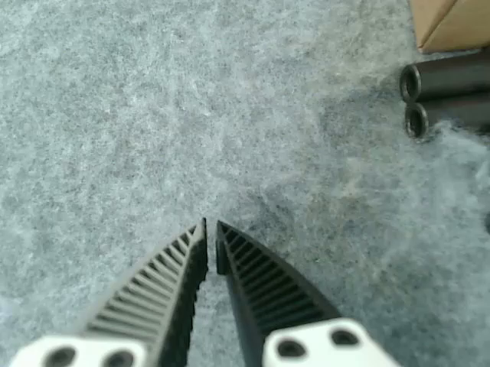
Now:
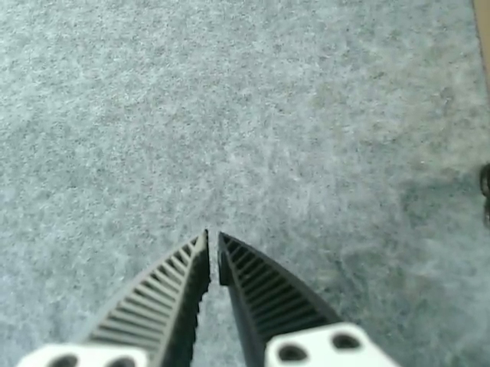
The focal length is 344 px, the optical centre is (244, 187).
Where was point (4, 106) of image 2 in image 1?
out of view
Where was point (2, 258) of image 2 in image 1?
out of view
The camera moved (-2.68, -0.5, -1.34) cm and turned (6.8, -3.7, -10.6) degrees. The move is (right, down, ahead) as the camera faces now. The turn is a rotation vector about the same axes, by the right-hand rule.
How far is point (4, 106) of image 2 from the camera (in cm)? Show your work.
In image 1: out of view, so can't triangulate
Depth ~ 25.8 cm
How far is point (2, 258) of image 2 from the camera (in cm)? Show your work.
In image 1: out of view, so can't triangulate
Depth ~ 22.1 cm
